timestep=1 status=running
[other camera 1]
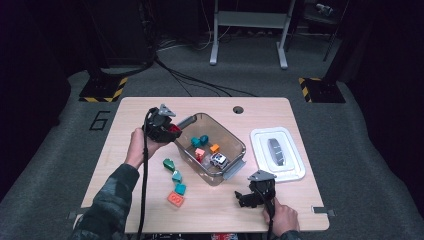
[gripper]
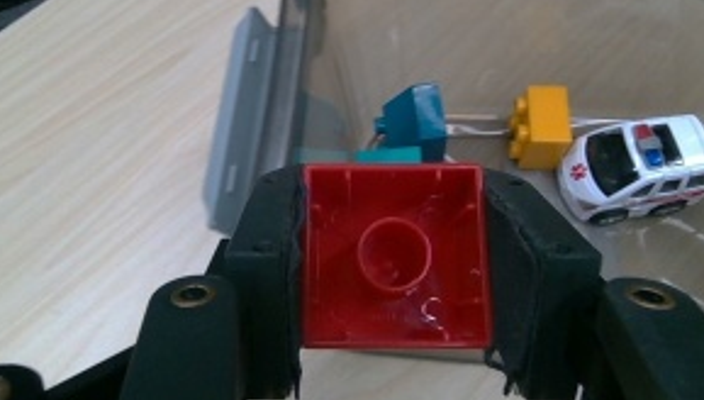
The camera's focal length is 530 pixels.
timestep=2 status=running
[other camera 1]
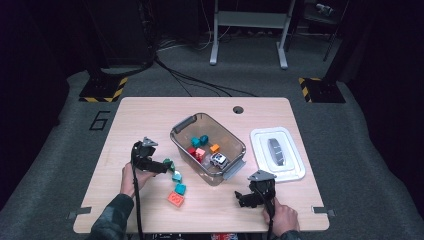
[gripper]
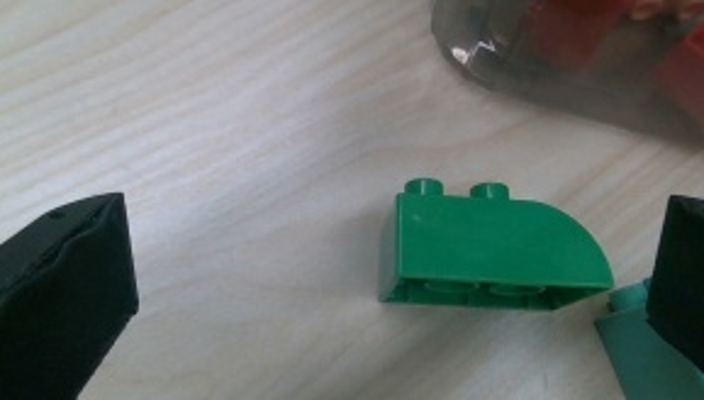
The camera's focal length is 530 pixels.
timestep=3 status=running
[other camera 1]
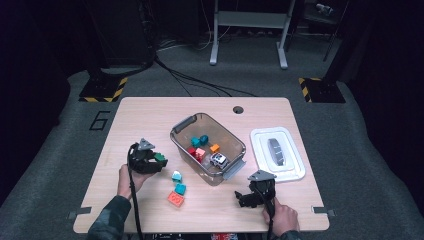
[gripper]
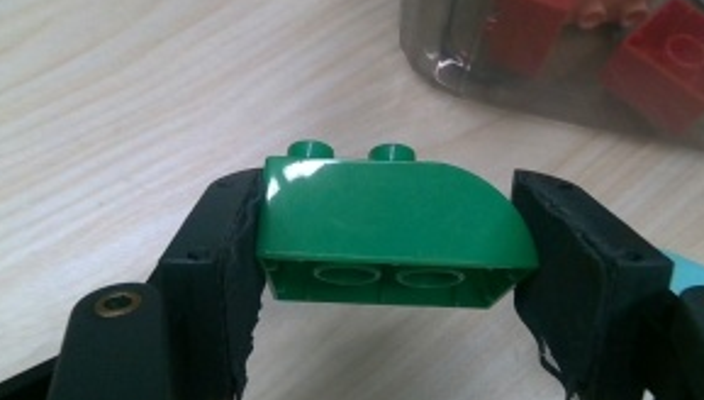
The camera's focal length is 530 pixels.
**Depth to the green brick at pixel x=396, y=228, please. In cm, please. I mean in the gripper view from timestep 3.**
8.6

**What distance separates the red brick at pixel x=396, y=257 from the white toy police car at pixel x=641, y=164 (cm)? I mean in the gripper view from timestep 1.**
18.8

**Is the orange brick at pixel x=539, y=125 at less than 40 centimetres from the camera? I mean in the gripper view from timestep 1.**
Yes.

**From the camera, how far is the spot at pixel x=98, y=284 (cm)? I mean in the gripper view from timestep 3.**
15.4

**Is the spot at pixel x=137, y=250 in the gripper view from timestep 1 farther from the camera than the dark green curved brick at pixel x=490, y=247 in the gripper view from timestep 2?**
Yes.

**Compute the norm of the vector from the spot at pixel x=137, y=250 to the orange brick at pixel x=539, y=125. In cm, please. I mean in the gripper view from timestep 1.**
21.9

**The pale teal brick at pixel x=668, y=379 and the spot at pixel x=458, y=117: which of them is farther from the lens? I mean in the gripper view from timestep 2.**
spot at pixel x=458, y=117

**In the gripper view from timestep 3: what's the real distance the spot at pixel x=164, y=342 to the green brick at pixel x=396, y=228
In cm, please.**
4.0

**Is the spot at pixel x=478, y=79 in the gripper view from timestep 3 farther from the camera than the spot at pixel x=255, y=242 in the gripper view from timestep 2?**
Yes.

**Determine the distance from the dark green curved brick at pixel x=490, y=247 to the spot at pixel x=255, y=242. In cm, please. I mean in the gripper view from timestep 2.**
6.4

